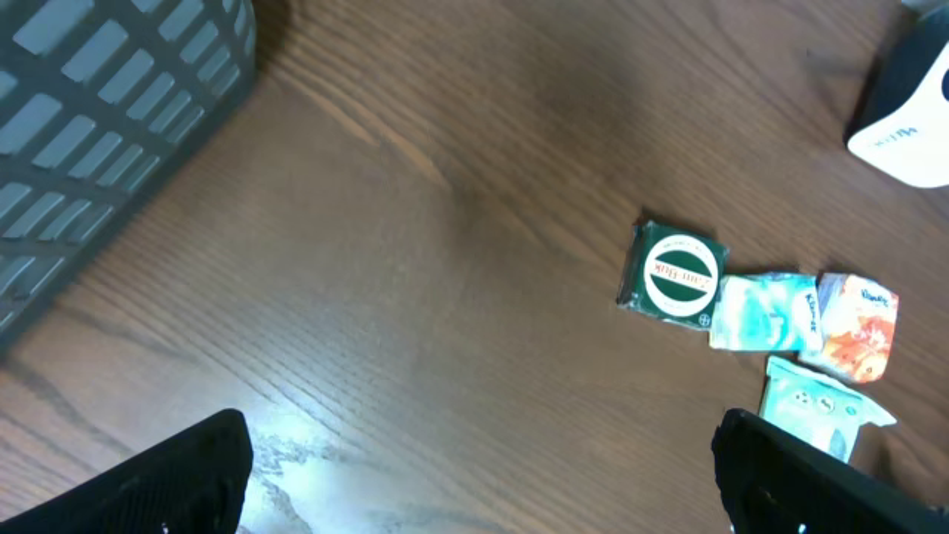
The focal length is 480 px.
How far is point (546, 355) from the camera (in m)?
0.339
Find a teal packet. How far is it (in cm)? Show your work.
Position in the image: (765, 319)
Endpoints: (715, 312), (819, 312)
Size in the image = 819 − 715 = 104 px
Actual size ≈ 7.5 cm
Depth = focal length × actual size / size in the image = 480 × 7.5 / 104 = 34.6 cm
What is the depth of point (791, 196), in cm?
37.9
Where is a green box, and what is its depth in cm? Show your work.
Position in the image: (673, 272)
Endpoints: (627, 263), (718, 286)
Size in the image = √((718 − 627)² + (286 − 263)²) = 94 px
Actual size ≈ 6.5 cm
Depth = focal length × actual size / size in the image = 480 × 6.5 / 94 = 33.2 cm
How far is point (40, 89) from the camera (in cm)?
16.8
